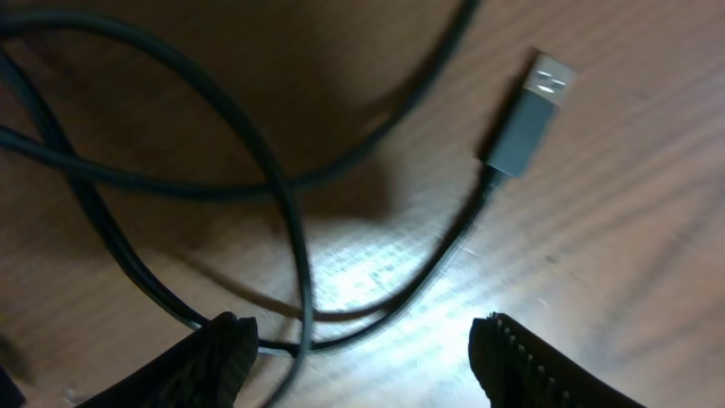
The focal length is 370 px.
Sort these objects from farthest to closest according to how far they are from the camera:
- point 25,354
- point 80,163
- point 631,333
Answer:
point 631,333
point 25,354
point 80,163

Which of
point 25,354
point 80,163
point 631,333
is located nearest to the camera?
point 80,163

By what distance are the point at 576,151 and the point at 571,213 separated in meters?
0.024

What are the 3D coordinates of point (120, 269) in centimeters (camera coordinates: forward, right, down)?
(11.7, -7.9, 2.1)

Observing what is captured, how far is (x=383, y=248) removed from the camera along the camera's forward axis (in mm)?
130

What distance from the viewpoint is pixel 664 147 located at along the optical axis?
13.8 cm

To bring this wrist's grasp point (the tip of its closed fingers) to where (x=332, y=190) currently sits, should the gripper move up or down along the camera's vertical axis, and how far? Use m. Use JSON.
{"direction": "up", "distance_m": 0.038}

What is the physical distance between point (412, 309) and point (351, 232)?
39mm

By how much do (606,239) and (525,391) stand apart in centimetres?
9.5

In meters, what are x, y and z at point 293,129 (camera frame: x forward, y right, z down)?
(0.115, -0.022, -0.023)

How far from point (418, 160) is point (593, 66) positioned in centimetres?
6.9

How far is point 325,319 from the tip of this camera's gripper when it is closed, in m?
0.041

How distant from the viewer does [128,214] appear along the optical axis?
113 millimetres

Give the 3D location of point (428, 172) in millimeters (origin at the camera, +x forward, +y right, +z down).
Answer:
(125, 22, -11)

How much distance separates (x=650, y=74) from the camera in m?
0.129

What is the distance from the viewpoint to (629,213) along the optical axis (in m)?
0.143

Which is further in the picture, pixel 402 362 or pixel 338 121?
pixel 402 362

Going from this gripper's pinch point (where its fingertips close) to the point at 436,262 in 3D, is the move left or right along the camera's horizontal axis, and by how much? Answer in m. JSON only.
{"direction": "right", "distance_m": 0.027}

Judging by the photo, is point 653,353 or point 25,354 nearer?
point 25,354

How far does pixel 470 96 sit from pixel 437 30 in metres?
0.023

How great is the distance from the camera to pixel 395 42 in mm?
113

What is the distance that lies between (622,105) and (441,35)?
0.073 metres

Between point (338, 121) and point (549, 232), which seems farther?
point (549, 232)

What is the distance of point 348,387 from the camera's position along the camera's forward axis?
14.2cm

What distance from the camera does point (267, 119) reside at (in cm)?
11.3

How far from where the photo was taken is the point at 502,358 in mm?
85

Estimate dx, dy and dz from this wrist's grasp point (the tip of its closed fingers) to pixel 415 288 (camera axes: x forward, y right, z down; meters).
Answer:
(0.040, 0.019, -0.003)
